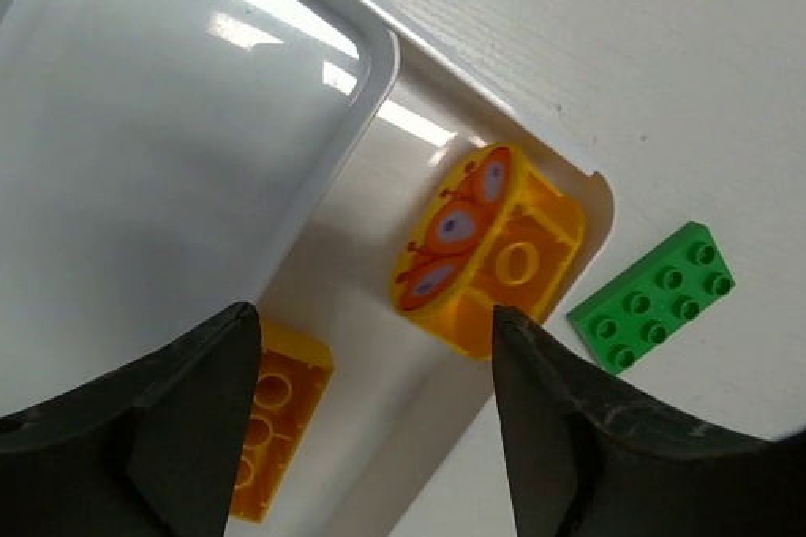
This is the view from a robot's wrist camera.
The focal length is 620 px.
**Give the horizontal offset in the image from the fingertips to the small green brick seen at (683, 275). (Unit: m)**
Right by 0.115 metres

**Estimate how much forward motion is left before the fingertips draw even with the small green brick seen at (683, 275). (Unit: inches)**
About 2.4 inches

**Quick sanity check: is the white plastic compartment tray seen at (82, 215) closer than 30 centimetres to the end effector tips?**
Yes

